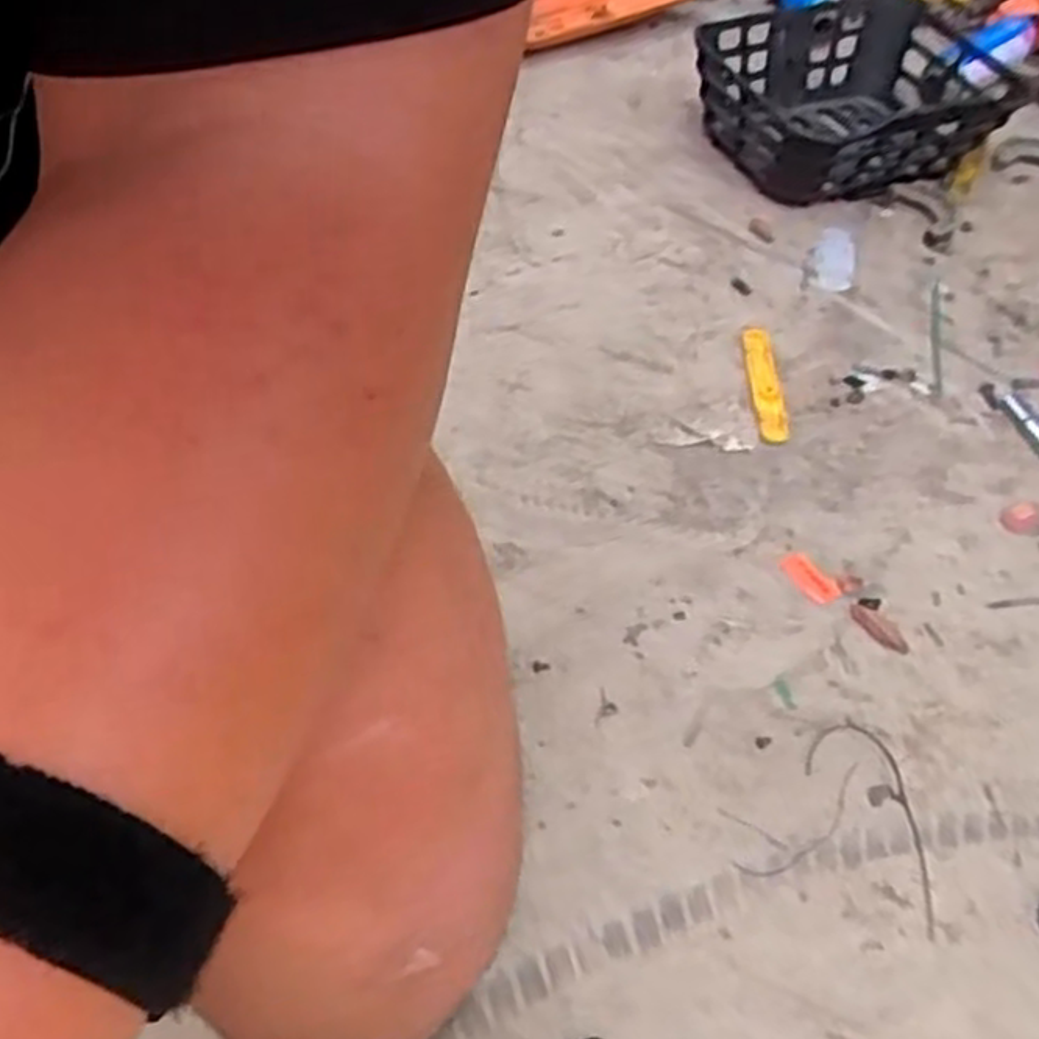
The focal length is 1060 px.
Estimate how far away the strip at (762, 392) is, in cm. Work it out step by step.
Edge pixels: (751, 326), (778, 444)
True span ~ 11.8 cm
Apparent span = sqrt((778 - 751)**2 + (444 - 326)**2) = 121 px
Depth = focal length * true span / apparent span = 1060 * 11.8 / 121 = 103.4 cm
